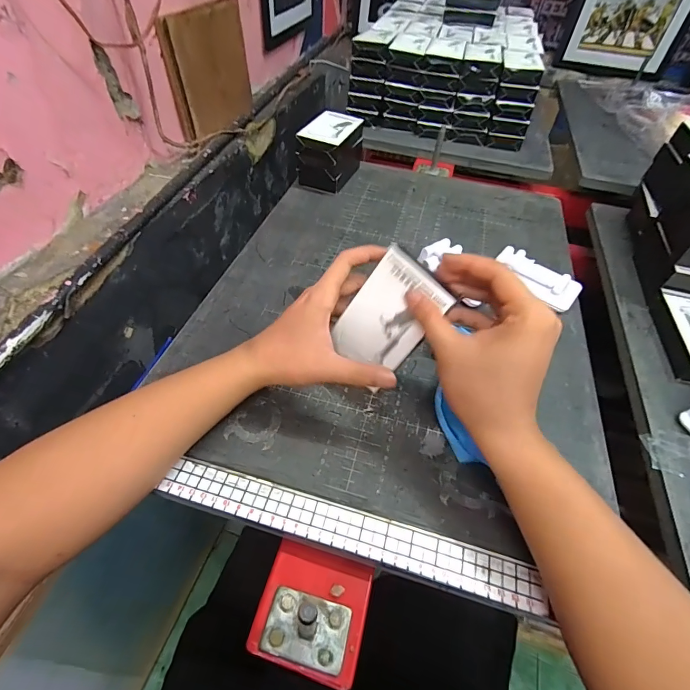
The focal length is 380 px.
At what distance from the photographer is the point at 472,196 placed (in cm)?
66.2

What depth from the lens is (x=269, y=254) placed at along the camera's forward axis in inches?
20.39

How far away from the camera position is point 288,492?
317 mm

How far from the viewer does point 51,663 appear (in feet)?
2.10

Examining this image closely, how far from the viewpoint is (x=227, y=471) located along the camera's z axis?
1.061 ft

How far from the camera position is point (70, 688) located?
2.169 feet

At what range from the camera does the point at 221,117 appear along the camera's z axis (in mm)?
967

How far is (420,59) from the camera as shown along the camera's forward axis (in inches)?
28.49

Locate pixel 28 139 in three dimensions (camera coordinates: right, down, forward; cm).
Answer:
(-49.6, -32.1, 58.9)

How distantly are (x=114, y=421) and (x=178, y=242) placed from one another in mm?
664

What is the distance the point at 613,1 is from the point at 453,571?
2146mm

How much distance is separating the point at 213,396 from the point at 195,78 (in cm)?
89.9

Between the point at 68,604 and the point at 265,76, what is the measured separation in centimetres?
148.4

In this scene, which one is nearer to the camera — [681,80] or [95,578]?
[95,578]

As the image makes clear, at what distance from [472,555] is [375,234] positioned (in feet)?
1.42

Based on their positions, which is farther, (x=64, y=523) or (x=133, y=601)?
(x=133, y=601)

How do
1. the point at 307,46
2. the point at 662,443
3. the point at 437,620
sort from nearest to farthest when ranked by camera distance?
the point at 662,443 < the point at 437,620 < the point at 307,46

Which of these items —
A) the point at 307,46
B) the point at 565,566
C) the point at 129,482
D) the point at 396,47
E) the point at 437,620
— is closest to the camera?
the point at 565,566

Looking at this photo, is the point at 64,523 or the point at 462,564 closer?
the point at 64,523

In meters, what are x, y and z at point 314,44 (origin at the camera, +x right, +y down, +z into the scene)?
(-0.120, -1.182, 1.509)

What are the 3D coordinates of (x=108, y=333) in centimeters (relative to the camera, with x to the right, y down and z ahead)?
(-44.4, -2.1, 70.3)

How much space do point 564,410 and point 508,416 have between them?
0.552 feet

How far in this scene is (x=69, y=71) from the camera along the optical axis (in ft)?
2.04
